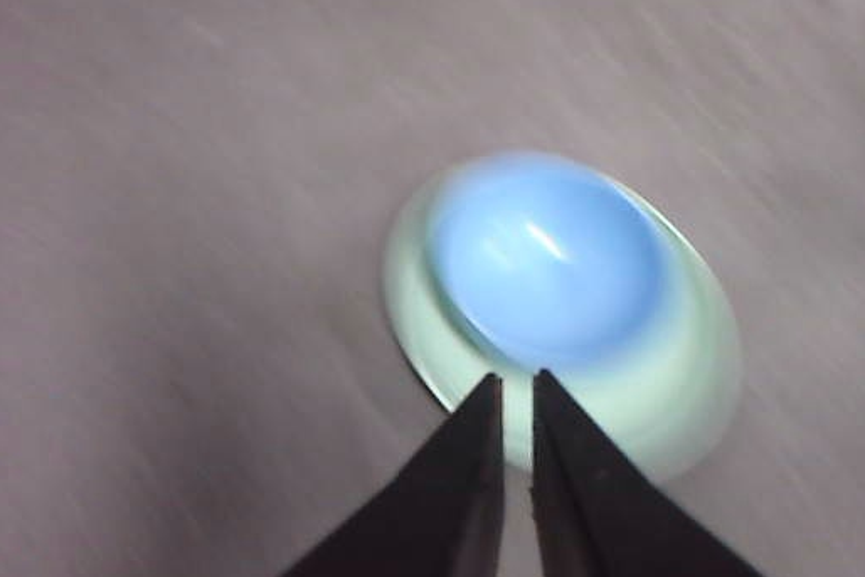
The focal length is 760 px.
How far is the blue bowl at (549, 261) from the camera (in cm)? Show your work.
Real span ≈ 12.9 cm
Opposite edges: (498, 350), (592, 170)
Span in pixels = √((592 - 498)² + (350 - 170)²) = 203 px
Depth = focal length · real span / span in pixels = 760 · 12.9 / 203 = 48.3 cm
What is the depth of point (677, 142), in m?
0.591
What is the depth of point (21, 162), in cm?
46.5
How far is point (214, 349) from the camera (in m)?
0.418
